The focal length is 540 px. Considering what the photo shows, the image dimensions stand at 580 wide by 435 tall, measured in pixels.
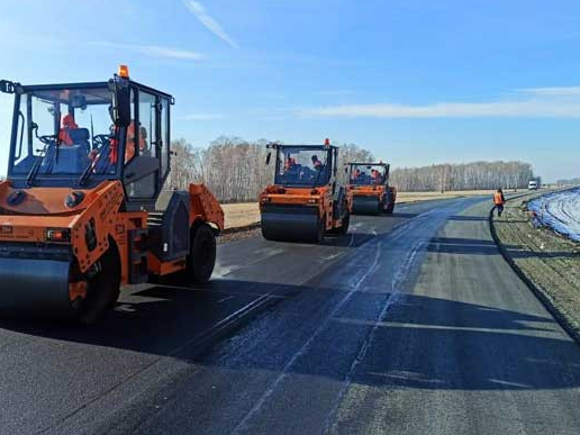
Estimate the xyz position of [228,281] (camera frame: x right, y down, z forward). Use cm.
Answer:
(-99, 103, 870)

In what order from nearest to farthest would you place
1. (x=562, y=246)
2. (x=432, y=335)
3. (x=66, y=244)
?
1. (x=66, y=244)
2. (x=432, y=335)
3. (x=562, y=246)

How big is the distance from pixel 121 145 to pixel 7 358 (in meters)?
2.77

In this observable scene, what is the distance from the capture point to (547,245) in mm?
15494

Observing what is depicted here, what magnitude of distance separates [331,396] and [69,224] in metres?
2.90

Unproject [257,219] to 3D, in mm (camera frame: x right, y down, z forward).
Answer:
(-1400, 96, 23451)

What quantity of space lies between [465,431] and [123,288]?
543 centimetres

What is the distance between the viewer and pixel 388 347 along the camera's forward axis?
5.47 m

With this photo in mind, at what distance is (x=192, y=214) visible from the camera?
8347mm

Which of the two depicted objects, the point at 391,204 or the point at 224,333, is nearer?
the point at 224,333

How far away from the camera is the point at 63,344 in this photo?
199 inches

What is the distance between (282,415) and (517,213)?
1190 inches

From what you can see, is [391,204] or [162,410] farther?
[391,204]

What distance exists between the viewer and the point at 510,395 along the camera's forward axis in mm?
4397

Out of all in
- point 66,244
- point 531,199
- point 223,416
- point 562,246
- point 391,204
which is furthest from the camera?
point 531,199

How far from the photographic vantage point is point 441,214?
28915 millimetres

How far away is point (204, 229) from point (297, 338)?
3.38 m

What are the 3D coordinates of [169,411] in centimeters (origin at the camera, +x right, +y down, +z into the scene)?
(-85, 136, 375)

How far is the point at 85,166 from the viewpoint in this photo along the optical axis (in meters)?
6.33

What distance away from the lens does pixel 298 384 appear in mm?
4360

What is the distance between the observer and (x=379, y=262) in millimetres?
11283

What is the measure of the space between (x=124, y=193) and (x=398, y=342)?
11.3 ft
